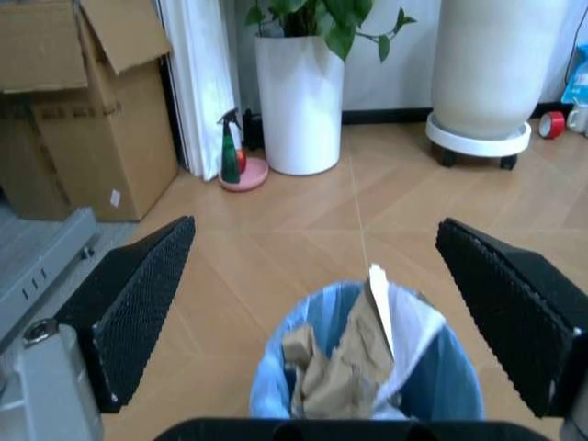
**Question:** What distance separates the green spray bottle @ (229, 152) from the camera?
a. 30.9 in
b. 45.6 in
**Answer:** b

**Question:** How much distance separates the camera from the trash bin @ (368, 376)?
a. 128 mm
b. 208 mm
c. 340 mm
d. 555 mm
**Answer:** c

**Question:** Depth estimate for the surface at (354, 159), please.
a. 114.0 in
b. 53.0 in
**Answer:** b

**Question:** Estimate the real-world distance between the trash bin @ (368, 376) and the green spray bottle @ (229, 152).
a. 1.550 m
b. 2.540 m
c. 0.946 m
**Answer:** c

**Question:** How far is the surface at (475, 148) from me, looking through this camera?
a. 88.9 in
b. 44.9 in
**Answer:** b

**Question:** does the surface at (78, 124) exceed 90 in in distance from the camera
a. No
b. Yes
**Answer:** a

